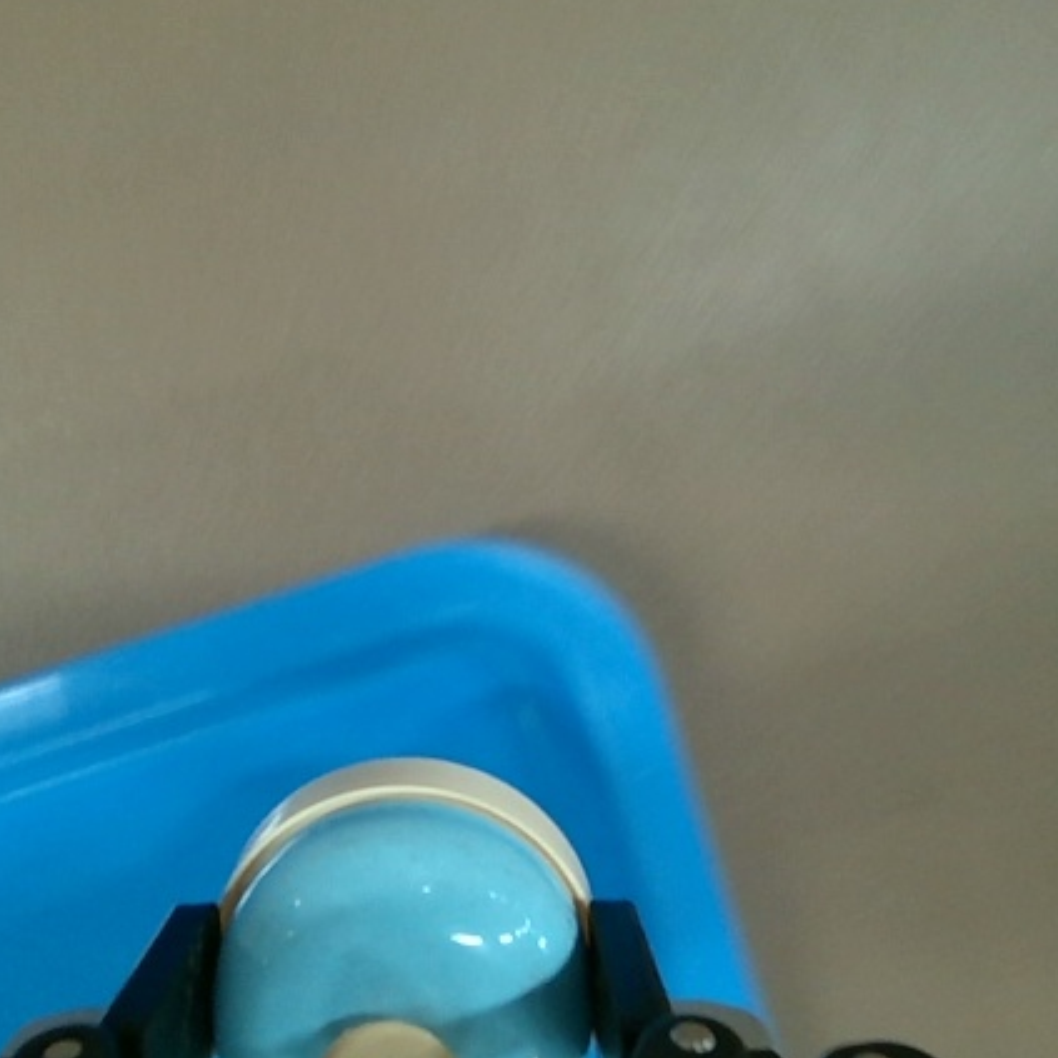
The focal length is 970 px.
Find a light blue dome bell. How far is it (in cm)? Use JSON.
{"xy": [403, 896], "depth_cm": 13.4}
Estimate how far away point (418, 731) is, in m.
0.21
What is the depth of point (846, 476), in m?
0.21
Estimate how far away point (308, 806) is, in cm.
15.0
